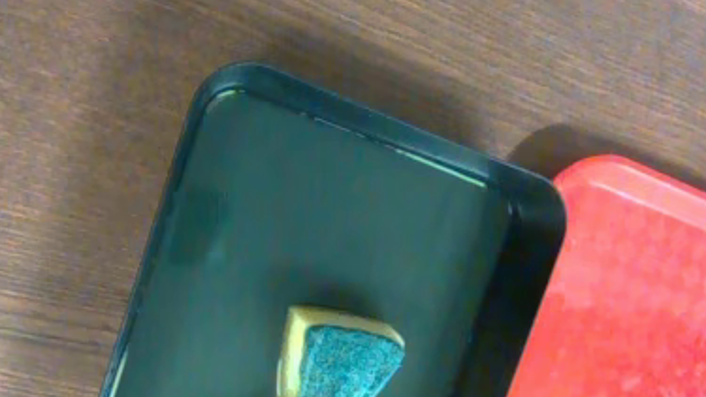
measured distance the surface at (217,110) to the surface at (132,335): 11.2 cm
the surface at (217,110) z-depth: 28.1 cm
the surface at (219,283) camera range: 28.7 cm
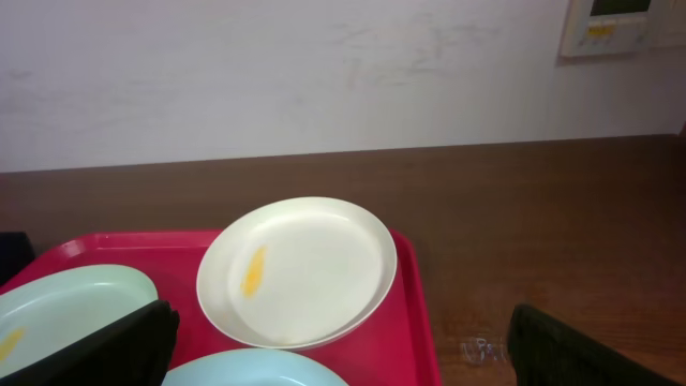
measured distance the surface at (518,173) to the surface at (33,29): 77.6 cm
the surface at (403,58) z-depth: 55.2 cm
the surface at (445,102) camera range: 58.7 cm
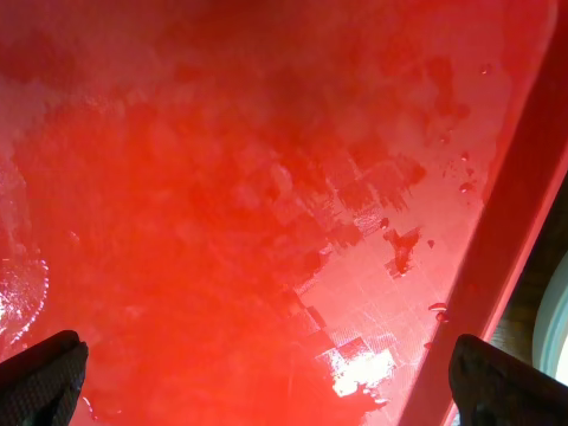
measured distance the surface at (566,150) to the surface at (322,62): 8.8 cm
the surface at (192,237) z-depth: 16.0 cm
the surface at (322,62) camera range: 14.0 cm
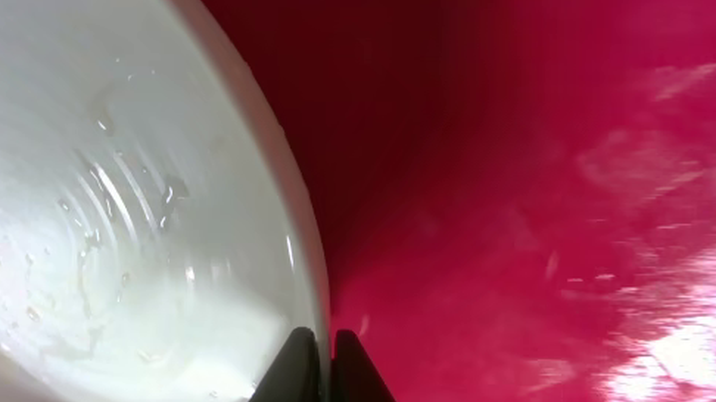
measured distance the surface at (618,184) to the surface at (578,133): 1.1 cm
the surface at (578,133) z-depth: 7.7 cm
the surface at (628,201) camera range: 8.0 cm
